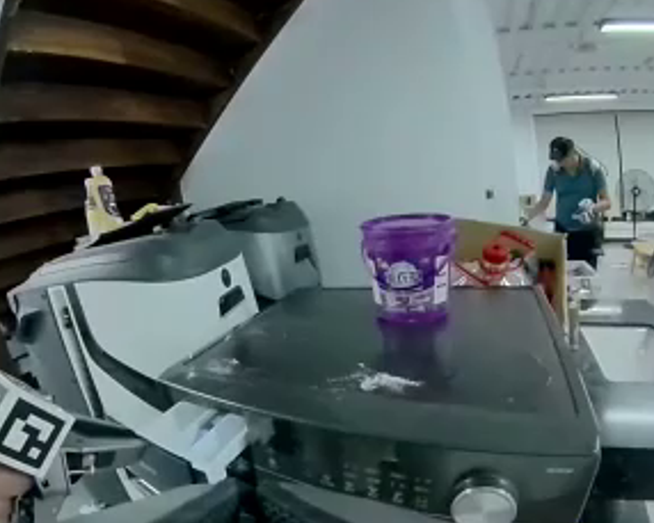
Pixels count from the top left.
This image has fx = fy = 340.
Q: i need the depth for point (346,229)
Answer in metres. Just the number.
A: 1.830
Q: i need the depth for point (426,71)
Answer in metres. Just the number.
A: 1.587
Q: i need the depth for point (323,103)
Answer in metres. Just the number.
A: 1.744
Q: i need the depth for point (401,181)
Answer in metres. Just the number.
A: 1.714
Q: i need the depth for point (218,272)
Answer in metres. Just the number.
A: 0.904
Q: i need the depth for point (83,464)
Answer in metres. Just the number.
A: 0.245
